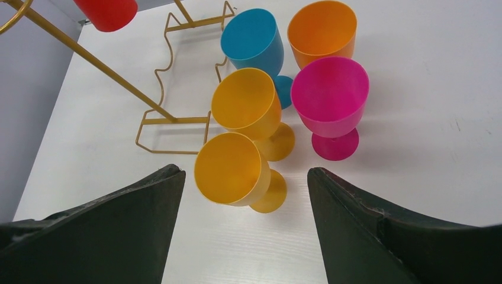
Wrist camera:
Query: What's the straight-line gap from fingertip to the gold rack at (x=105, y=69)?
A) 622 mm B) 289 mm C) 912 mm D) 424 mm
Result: B) 289 mm
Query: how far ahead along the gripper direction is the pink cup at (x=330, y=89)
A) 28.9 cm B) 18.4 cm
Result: B) 18.4 cm
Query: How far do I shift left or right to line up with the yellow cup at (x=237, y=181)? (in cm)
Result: Left by 1.4 cm.
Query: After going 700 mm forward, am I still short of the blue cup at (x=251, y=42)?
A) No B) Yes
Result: A) No
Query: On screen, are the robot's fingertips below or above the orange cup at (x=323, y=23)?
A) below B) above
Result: A) below
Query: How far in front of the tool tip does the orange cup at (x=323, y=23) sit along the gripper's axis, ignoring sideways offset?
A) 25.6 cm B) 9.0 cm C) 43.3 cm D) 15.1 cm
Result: A) 25.6 cm
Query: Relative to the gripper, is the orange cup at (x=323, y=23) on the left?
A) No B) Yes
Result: A) No
